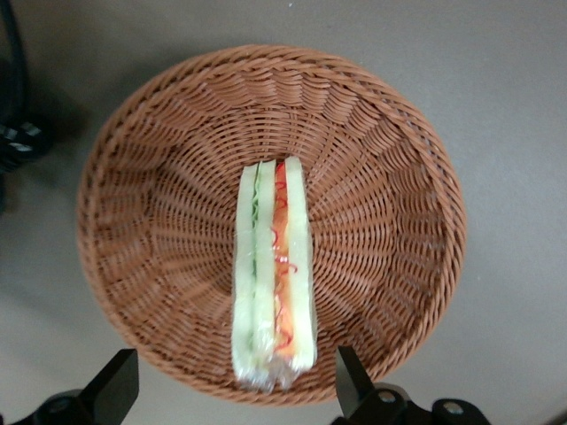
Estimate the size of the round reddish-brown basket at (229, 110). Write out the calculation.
True size ≈ 28.6 cm
Edges: (78, 225), (464, 225)
Apparent size = 464 - 78 = 386 px
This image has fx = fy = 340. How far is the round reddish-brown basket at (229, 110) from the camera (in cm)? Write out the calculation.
Distance = focal length * true size / apparent size = 340 * 28.6 / 386 = 25.2 cm
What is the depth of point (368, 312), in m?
0.308
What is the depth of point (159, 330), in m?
0.295
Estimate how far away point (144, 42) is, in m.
0.265
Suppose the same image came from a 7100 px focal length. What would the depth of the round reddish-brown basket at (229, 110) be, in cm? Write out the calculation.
Distance = focal length * true size / apparent size = 7100 * 28.6 / 386 = 526.1 cm
